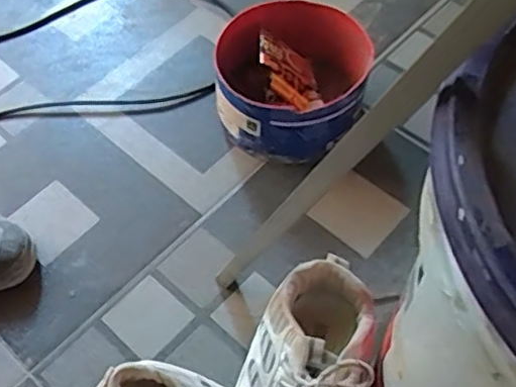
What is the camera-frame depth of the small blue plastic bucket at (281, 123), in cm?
75.9
